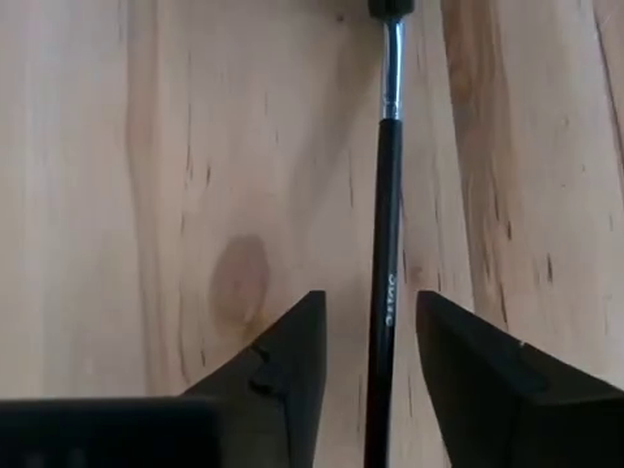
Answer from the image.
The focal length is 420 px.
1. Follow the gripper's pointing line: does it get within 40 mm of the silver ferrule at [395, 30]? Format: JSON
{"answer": false}
